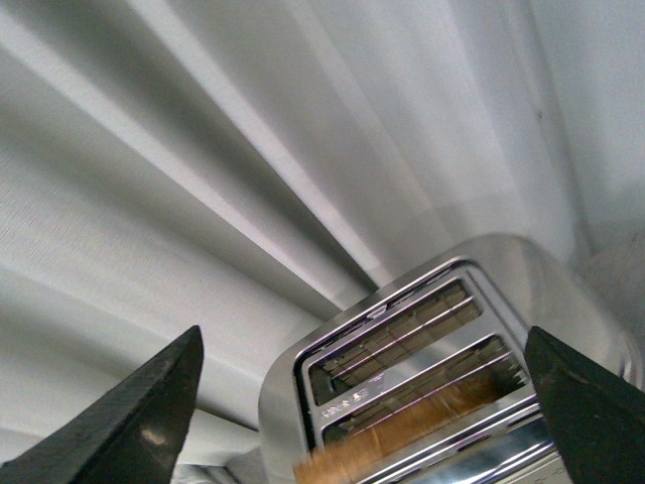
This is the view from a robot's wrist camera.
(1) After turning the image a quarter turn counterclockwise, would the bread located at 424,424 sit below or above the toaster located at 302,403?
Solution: above
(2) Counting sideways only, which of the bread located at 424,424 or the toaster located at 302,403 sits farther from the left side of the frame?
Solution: the bread
